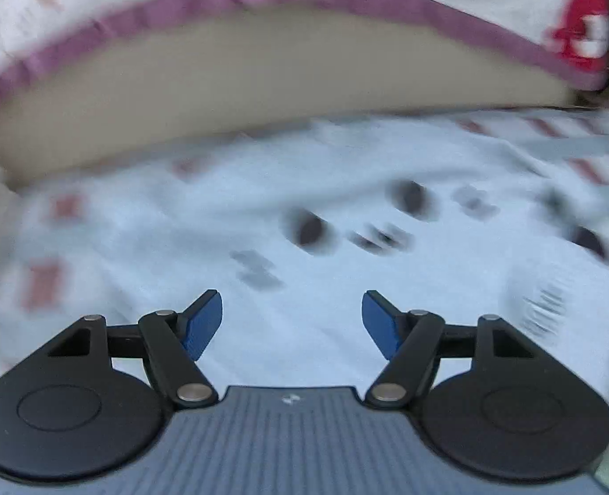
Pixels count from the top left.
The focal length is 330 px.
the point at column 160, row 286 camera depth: 11.0 in
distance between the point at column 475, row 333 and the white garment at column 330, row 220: 9.8 in
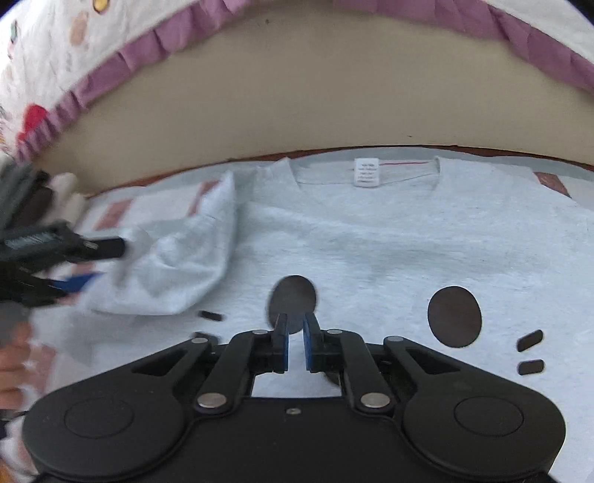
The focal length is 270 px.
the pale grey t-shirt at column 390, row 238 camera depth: 8.3 in
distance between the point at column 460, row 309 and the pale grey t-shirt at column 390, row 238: 3.1 in
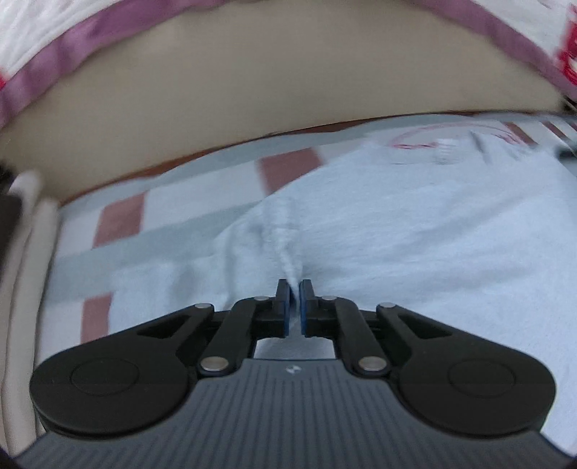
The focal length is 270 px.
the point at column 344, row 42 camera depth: 10.3 in
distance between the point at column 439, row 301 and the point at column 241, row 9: 12.8 in
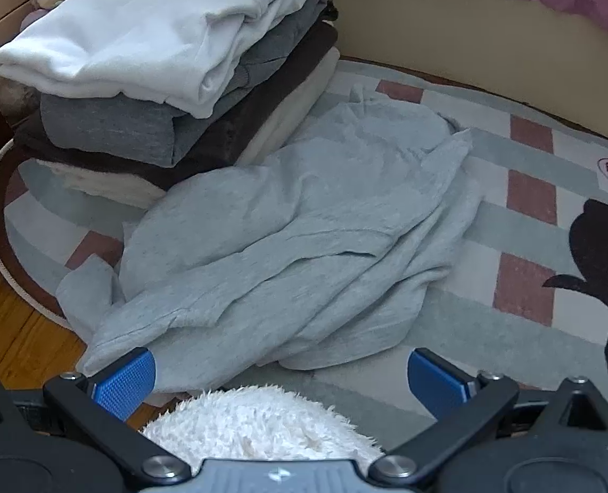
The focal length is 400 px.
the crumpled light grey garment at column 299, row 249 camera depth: 12.7 in
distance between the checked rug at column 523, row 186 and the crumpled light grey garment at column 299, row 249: 11.7 in
